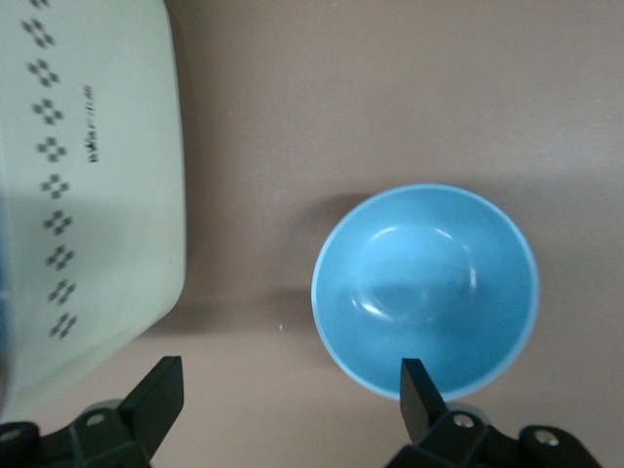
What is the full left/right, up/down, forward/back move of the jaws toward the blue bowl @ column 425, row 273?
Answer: Right: 0.088 m, up: 0.028 m and forward: 0.106 m
